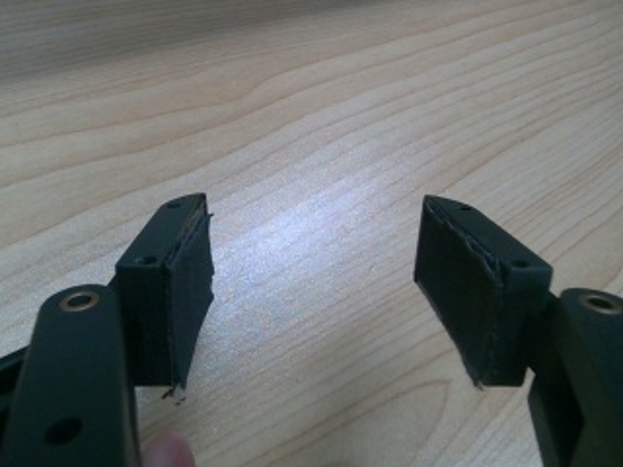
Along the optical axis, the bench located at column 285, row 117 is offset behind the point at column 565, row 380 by 9.3 centimeters.
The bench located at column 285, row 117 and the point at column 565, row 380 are 12.6 centimeters apart.
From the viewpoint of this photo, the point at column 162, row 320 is 7.4 centimeters away.
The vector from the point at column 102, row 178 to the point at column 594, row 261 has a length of 18.8 centimeters.
